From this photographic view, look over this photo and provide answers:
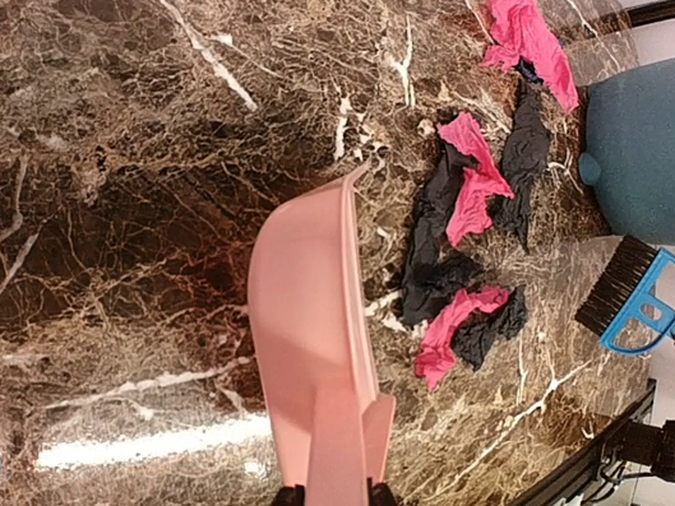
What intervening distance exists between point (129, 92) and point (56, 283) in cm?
9.1

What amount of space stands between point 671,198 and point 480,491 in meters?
0.33

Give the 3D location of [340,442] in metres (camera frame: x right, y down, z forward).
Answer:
(0.001, 0.045, 0.097)

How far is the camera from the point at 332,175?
0.785 feet

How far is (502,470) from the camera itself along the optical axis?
347mm

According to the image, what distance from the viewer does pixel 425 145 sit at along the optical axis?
0.28m

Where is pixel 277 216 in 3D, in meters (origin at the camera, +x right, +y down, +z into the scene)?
(-0.019, -0.012, 0.138)

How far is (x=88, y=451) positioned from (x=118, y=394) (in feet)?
0.11

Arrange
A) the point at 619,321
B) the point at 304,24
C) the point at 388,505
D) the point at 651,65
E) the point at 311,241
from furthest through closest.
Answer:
the point at 651,65 → the point at 619,321 → the point at 304,24 → the point at 311,241 → the point at 388,505

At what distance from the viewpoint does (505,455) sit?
349 millimetres

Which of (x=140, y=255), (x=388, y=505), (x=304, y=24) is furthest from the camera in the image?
(x=304, y=24)

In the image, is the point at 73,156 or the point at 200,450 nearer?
the point at 73,156

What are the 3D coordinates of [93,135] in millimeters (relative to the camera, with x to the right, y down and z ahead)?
(-107, -53, 168)

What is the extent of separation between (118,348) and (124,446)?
0.157 feet

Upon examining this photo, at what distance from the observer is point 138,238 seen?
18.1 centimetres

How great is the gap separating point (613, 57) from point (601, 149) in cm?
27.4

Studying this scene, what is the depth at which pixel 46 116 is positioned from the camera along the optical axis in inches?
6.09

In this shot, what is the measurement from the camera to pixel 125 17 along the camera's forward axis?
0.17 meters

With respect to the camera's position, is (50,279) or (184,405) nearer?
(50,279)

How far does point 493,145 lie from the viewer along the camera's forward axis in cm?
32.6

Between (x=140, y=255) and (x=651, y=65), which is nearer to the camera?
(x=140, y=255)

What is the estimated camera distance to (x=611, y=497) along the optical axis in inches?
22.18

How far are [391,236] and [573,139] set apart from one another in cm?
29.4
